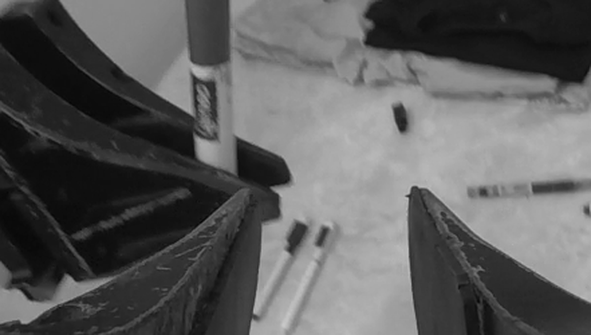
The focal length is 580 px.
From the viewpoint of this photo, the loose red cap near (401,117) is 24 in away.
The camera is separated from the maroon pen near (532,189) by 20 in.
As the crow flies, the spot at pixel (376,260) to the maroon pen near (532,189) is 6 in.
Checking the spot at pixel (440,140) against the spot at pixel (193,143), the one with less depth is the spot at pixel (193,143).
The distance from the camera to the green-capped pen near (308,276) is 22 in.
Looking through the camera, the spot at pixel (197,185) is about 9 in away.
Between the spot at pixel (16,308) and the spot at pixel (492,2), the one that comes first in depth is the spot at pixel (492,2).
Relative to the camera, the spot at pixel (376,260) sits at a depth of 21 in.
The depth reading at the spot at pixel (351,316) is 21 in.
